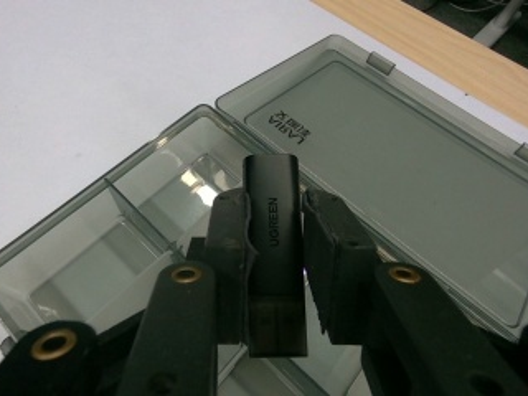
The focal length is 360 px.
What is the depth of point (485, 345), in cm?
5.3
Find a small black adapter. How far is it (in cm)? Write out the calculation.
Position in the image: (273, 248)
Opposite edges: (273, 154), (277, 355)
Apparent span = sqrt((277 - 273)^2 + (355 - 154)^2) = 201 px
Physical span: about 5.0 cm
Depth = focal length * physical span / apparent span = 360 * 5.0 / 201 = 9.0 cm
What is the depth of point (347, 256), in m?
0.072
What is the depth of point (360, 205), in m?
0.207
